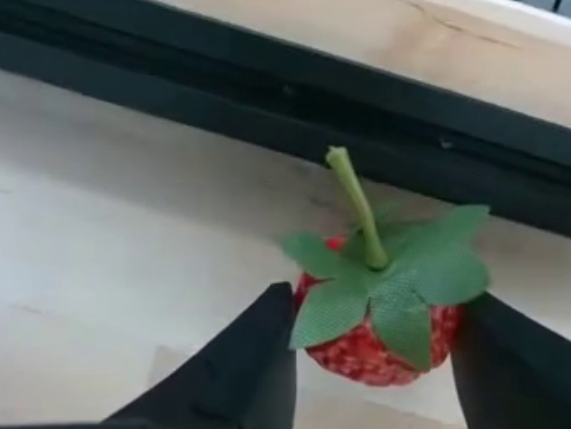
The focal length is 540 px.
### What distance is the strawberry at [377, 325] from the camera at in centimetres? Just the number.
8.8

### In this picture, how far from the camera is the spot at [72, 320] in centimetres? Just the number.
13.4

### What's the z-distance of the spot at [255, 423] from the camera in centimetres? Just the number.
6.6

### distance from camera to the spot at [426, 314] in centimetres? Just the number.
8.7

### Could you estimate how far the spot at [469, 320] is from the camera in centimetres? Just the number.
8.8

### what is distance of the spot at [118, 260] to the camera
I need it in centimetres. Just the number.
13.0

